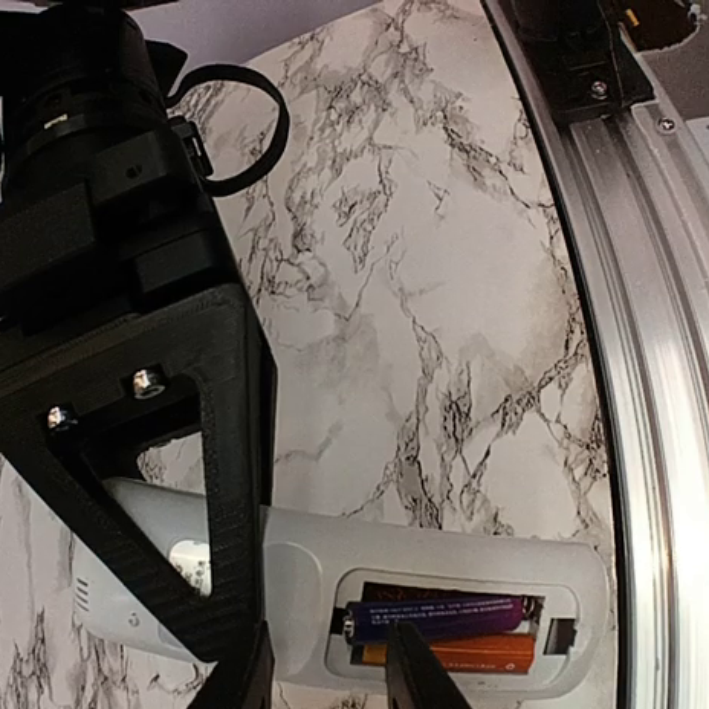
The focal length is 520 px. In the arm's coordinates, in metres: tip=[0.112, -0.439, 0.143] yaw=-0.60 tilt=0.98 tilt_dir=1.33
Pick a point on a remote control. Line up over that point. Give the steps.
Remote control: at (298, 575)
Where the gripper would land: (359, 641)
Error right in the image ≈ -0.011 m
Error up in the image ≈ 0.017 m
Image right, in the arm's axes = (cos(yaw), sin(yaw)) = (cos(-0.60), sin(-0.60)) = (0.825, -0.565)
Image up, in the arm's axes = (-sin(yaw), cos(yaw)) = (0.565, 0.825)
Move = error right · image right + error up · image up = -0.011 · (0.825, -0.565) + 0.017 · (0.565, 0.825) = (0.001, 0.020) m
Target = tip + move = (0.112, -0.439) + (0.001, 0.020) = (0.113, -0.419) m
Distance to move = √(0.001² + 0.020²) = 0.02002 m
Already lined up (within 0.02 m)? 0.02002 ≥ 0.02, so no
